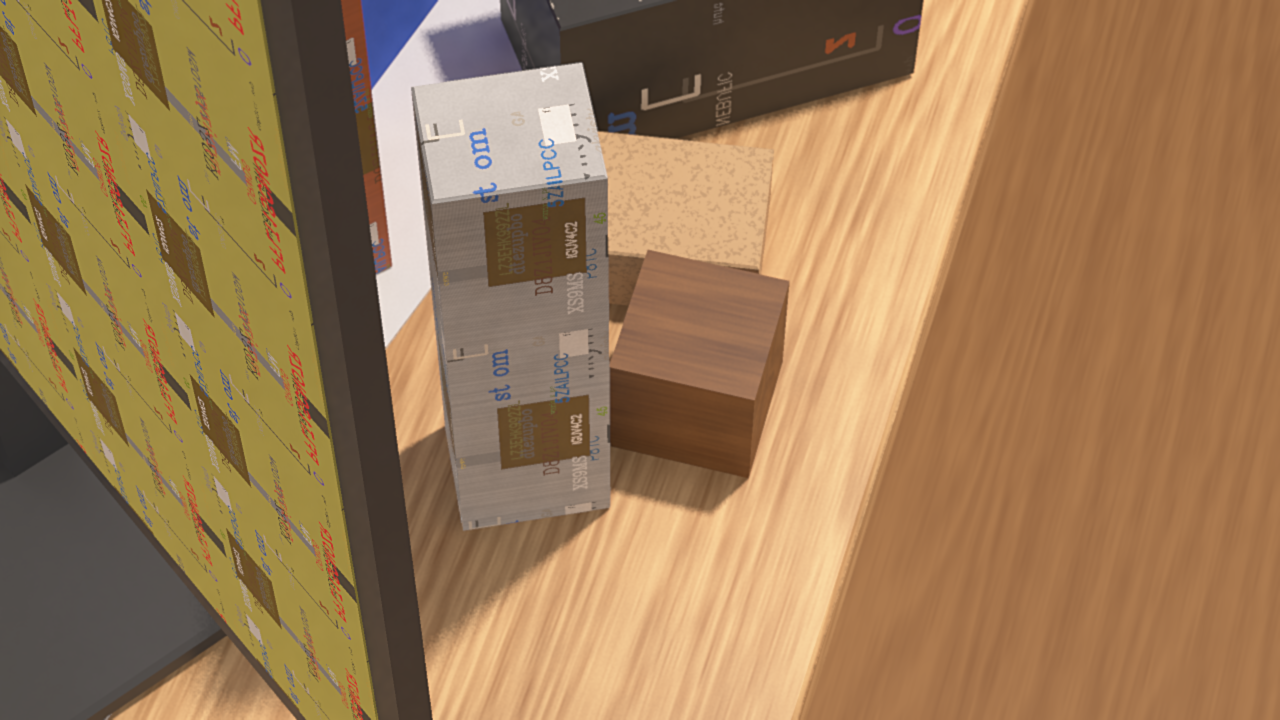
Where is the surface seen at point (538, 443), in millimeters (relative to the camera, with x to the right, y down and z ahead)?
(-30, 25, 831)

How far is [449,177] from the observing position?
0.729 m

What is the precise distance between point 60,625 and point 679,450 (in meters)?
0.196

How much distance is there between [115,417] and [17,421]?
21.5cm

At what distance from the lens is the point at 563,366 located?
800mm

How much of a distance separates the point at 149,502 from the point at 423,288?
264mm

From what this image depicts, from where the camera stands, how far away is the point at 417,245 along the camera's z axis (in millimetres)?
925

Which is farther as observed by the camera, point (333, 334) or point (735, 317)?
point (735, 317)

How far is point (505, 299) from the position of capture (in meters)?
0.767

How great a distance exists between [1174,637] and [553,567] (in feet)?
2.489

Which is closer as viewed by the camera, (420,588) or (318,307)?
(318,307)

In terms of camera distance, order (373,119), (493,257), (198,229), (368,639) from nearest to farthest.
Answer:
(198,229) < (368,639) < (493,257) < (373,119)

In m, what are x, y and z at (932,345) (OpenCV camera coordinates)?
(0.172, -0.009, 1.647)

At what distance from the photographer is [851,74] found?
0.953m

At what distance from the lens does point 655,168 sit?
2.979ft

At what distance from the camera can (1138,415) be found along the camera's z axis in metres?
1.621

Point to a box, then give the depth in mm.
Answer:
(519, 290), 764 mm

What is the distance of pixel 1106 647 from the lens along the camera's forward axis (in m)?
1.537
